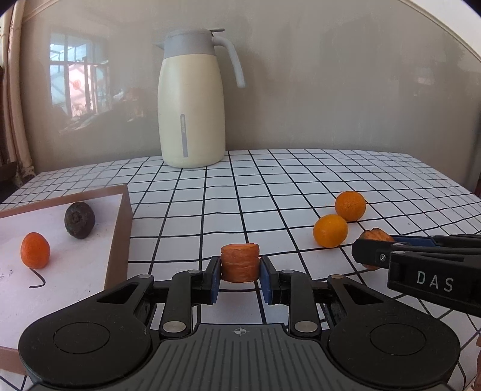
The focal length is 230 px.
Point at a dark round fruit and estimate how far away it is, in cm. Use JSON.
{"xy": [80, 220], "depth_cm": 21.3}
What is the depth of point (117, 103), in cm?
45.4
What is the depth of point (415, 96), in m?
0.49
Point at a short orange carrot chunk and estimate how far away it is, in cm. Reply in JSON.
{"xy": [240, 260], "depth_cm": 13.4}
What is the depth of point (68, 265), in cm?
18.0
